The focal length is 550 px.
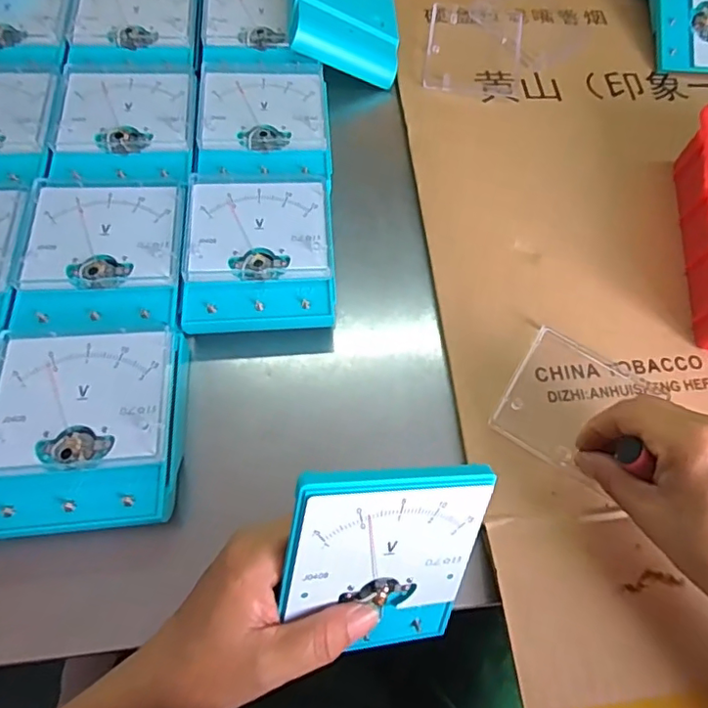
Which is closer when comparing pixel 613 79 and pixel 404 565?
pixel 404 565

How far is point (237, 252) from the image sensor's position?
37.4 centimetres

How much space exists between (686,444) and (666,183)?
28.1 cm

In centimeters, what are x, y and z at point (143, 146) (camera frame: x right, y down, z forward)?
(-15.7, -15.6, 40.7)

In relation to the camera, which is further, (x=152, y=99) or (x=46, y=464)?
(x=152, y=99)

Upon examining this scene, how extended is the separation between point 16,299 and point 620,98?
0.52m

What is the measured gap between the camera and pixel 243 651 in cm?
26.1

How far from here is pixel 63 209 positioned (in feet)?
1.24

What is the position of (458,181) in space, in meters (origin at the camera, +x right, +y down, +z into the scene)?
(0.086, -0.143, 0.434)

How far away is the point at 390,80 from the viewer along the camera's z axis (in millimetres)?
475

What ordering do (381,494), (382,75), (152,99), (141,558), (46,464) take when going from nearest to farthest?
(381,494) < (46,464) < (141,558) < (152,99) < (382,75)

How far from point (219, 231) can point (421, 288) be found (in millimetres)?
151

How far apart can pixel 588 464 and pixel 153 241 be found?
312 millimetres

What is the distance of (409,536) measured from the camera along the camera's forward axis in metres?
0.27

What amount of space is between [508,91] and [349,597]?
0.43m

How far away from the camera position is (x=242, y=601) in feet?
0.87

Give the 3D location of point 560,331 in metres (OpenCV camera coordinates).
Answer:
(0.149, -0.017, 0.384)

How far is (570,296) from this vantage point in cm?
39.3

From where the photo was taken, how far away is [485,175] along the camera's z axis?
439 millimetres

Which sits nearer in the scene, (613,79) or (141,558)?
(141,558)

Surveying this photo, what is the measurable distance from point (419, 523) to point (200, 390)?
178 mm

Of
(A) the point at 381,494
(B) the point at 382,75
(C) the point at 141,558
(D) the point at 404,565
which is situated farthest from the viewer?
(B) the point at 382,75

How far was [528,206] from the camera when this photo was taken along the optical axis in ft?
1.40
